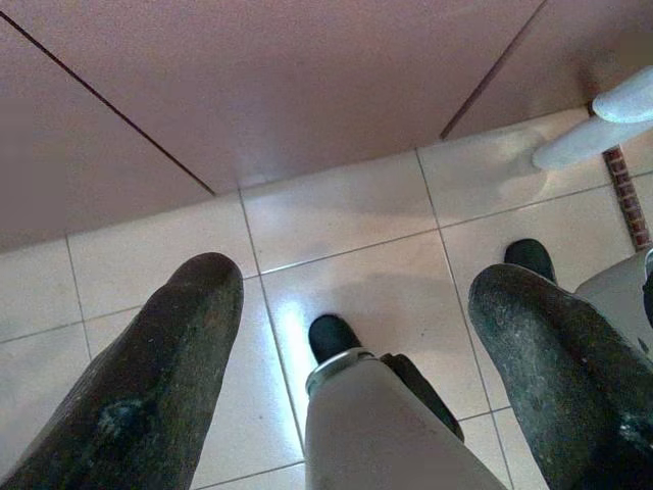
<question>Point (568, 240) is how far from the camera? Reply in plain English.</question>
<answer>Point (568, 240) is at a depth of 66.1 cm.</answer>
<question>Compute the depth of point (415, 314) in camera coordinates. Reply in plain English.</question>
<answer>The distance from the camera to point (415, 314) is 65.7 cm.</answer>
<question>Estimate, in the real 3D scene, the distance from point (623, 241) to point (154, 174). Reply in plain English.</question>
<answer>From point (623, 241) to point (154, 174) it is 70.5 cm.</answer>
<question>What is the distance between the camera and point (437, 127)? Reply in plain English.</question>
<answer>Along the camera's viewing axis, point (437, 127) is 57.6 cm out.</answer>
